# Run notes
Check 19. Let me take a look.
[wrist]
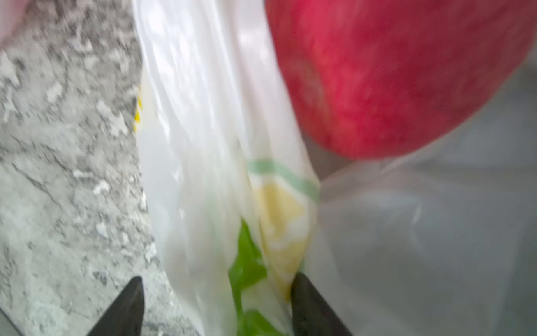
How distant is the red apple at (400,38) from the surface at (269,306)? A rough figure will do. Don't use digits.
Eight centimetres.
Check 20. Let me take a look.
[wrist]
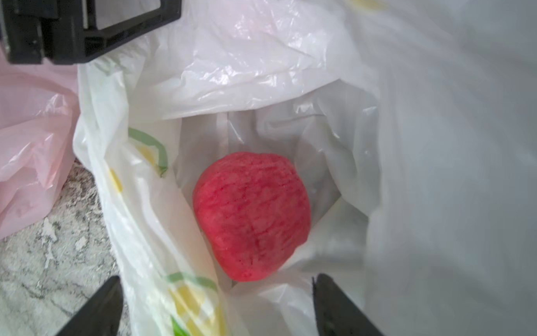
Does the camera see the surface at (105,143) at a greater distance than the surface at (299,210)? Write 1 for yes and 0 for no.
0
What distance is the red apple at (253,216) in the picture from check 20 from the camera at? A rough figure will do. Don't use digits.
Fifteen centimetres.
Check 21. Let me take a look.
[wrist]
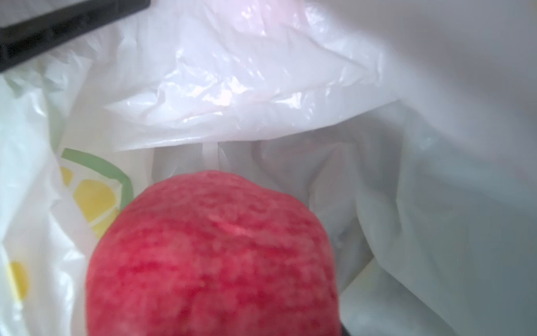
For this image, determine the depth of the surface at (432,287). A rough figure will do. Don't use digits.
Sixteen centimetres.
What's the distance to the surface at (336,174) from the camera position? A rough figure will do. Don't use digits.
Seventeen centimetres.
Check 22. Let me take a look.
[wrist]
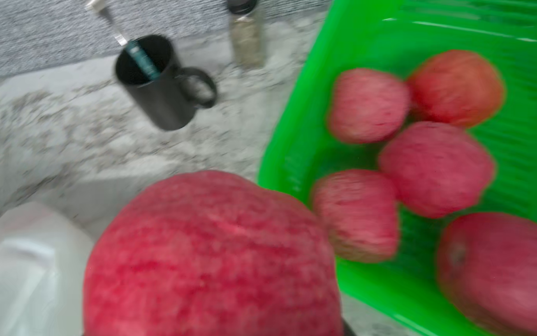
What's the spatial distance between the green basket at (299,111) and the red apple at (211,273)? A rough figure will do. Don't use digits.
Twenty centimetres.
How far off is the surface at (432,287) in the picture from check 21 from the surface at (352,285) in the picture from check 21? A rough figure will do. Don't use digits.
Four centimetres.
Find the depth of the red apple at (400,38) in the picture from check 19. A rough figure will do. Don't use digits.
Seven centimetres.
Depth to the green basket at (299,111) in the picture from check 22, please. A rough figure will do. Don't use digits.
Twenty-four centimetres.
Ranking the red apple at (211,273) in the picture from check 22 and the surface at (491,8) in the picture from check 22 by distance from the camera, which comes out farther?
The surface at (491,8) in the picture from check 22.
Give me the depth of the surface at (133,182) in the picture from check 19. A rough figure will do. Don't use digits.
Fifteen centimetres.
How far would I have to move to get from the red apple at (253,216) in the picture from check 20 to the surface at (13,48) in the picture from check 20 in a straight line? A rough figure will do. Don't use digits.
Fourteen centimetres.
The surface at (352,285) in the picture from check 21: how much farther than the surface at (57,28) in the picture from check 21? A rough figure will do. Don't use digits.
Eight centimetres.
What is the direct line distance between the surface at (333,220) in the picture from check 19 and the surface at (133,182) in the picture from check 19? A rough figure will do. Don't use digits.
Twelve centimetres.
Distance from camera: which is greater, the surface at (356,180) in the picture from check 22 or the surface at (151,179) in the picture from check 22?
The surface at (151,179) in the picture from check 22.
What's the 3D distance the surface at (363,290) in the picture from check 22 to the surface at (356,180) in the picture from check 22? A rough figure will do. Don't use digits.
Eight centimetres.
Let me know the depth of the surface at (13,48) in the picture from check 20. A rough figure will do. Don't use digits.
Nine centimetres.
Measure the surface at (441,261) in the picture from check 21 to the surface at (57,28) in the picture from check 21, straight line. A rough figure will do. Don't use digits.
Twenty-one centimetres.
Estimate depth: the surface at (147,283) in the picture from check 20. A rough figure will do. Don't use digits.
Thirteen centimetres.
